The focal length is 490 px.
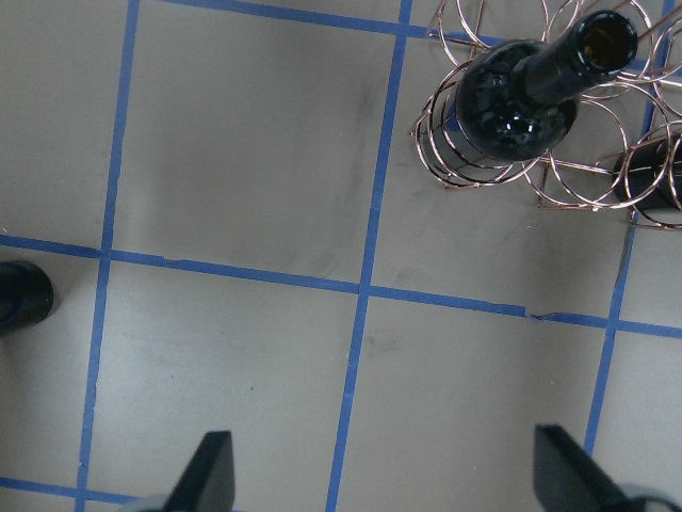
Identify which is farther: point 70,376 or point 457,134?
point 70,376

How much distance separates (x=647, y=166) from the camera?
0.378m

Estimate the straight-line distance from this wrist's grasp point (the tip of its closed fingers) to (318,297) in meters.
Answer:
0.307

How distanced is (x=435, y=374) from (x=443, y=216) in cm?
15.1

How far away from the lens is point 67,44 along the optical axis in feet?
1.457

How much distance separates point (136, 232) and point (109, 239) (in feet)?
0.089

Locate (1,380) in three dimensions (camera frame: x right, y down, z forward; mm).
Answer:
(-333, 123, 471)

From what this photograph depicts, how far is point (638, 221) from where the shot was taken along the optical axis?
1.497 feet

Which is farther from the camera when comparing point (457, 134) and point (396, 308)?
point (396, 308)

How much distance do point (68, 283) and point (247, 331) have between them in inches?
6.87

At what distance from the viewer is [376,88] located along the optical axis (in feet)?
1.467

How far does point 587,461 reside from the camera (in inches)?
4.79

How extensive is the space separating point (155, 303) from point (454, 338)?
0.285m

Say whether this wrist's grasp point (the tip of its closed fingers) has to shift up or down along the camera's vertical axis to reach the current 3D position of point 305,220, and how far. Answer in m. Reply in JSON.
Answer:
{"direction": "up", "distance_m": 0.090}

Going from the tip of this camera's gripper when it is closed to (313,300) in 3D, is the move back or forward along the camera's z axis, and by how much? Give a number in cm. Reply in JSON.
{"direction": "forward", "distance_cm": 30.4}

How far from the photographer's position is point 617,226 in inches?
18.02

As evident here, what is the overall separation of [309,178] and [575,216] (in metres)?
0.250

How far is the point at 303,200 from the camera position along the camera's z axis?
1.496 ft

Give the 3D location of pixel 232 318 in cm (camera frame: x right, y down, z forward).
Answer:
(-10.8, 6.2, 46.6)

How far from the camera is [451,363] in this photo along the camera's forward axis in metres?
0.469

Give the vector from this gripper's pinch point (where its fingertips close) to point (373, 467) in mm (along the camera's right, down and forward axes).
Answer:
(15, 148, 318)

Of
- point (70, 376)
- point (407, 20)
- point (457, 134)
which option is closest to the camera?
point (457, 134)

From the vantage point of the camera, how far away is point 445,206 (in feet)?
1.497

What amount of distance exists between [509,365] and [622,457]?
0.478 ft

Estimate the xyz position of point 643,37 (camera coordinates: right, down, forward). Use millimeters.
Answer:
(257, -187, 425)

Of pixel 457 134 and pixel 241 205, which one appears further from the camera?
pixel 241 205

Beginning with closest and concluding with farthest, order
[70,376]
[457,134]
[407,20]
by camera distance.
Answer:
[457,134], [407,20], [70,376]
